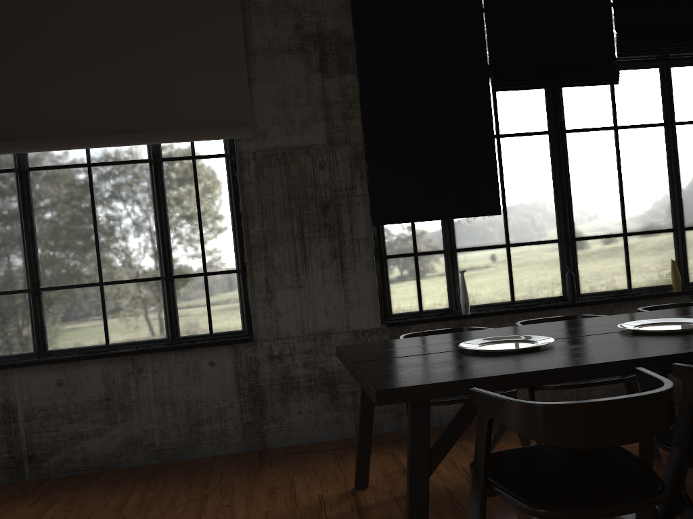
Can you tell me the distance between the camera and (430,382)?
2.60 m

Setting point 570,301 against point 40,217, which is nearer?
point 40,217

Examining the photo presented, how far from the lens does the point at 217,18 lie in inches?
204

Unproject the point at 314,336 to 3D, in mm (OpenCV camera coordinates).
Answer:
(-287, 512, 5347)

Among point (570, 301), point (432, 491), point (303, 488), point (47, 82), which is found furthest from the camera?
point (570, 301)

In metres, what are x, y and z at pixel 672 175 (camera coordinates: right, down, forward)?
(3.18, -1.01, 5.86)

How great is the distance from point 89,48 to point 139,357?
2654 mm

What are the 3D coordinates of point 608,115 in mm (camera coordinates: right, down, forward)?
(2522, -1574, 5785)

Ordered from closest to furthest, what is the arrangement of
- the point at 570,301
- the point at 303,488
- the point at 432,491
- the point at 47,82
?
the point at 432,491 → the point at 303,488 → the point at 47,82 → the point at 570,301

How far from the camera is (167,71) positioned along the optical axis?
514 cm

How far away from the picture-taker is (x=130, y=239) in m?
5.25

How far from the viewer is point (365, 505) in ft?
12.6

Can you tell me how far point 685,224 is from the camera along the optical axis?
589 centimetres

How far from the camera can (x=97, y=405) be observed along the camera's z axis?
5.12 metres

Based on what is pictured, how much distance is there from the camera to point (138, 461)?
517 cm

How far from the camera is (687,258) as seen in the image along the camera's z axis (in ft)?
19.3

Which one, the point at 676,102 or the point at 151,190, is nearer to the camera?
the point at 151,190

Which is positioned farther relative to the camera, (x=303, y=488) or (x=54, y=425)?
(x=54, y=425)

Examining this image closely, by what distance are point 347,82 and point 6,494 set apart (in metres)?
4.45

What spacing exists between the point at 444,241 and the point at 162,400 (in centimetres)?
290

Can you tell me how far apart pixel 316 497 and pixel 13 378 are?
9.31ft

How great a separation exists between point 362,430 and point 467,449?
1.14 m

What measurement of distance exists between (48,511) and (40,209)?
2477 millimetres
